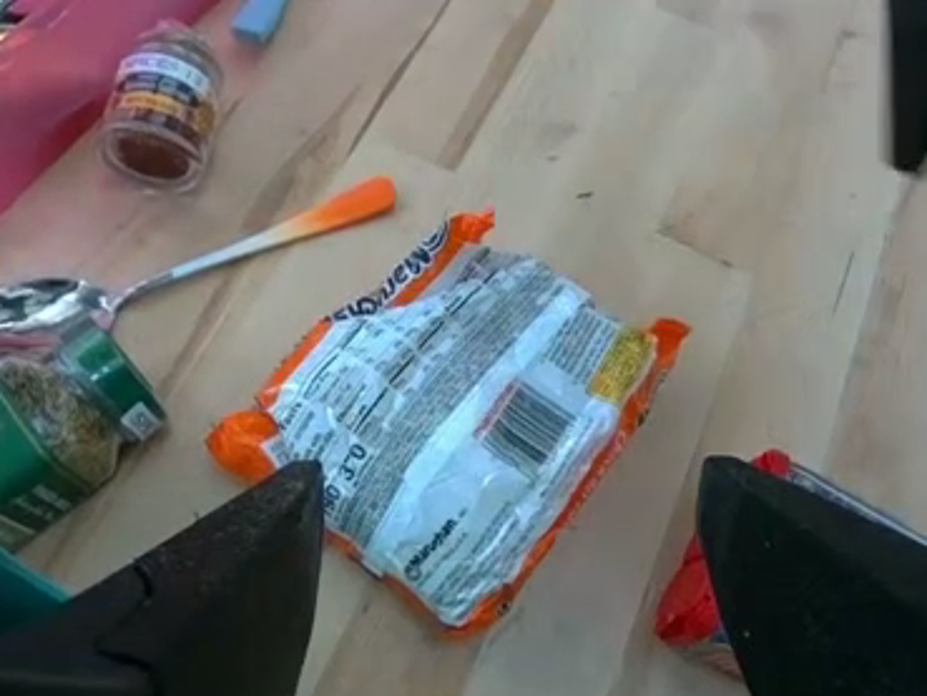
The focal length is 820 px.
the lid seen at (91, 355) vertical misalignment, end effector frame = down 3.4cm
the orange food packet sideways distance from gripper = left 0.4cm
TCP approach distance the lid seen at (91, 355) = 14.3cm
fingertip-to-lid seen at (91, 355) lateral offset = left 12.1cm
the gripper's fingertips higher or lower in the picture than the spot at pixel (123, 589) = higher
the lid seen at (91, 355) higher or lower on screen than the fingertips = higher
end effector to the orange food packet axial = 14.6cm
